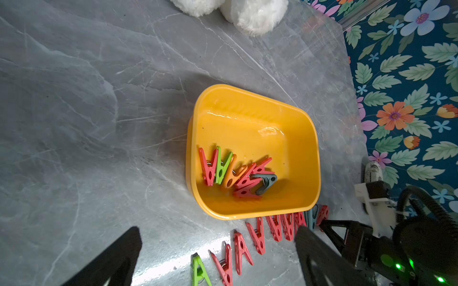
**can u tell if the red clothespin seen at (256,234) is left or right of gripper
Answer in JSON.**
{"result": "right"}

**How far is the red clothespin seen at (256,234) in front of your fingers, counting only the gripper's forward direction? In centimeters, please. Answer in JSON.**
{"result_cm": 12}

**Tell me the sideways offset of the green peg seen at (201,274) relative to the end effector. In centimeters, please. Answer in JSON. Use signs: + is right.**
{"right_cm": -3}

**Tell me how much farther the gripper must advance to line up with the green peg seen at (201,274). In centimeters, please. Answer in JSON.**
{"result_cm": 6}

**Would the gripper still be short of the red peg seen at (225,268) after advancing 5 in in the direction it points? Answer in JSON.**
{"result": false}

